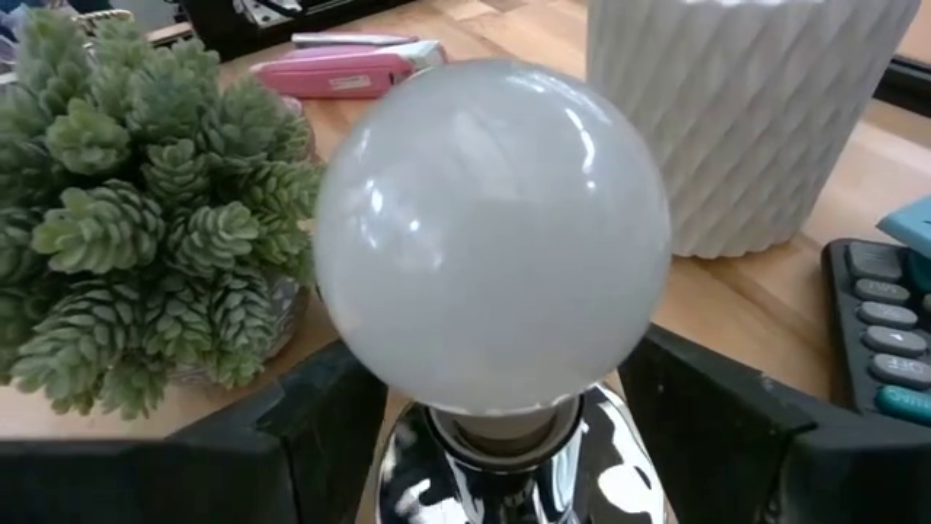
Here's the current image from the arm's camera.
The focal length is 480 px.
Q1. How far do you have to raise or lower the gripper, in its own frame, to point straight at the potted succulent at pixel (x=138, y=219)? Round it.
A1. up: 2cm

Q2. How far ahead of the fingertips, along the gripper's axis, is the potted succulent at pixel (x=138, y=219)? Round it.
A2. approx. 3cm

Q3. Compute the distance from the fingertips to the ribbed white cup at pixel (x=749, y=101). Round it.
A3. approx. 13cm

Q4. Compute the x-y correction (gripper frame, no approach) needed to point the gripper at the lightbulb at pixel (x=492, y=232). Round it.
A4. left: 1cm; up: 4cm

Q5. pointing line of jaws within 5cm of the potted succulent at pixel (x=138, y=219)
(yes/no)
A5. no

